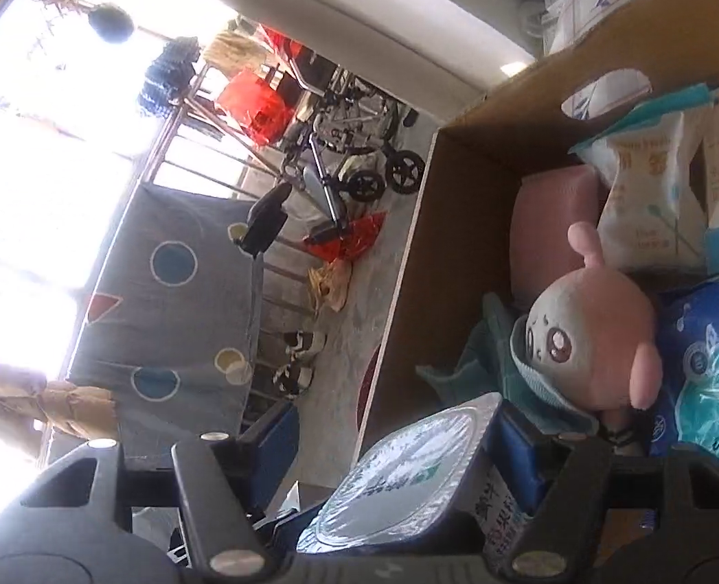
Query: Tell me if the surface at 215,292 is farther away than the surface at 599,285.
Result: yes
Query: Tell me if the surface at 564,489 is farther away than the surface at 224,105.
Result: no
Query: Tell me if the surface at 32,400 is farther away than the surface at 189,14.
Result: no
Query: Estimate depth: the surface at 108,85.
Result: about 8.0 feet
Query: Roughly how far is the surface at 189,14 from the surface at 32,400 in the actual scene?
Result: about 7.0 feet
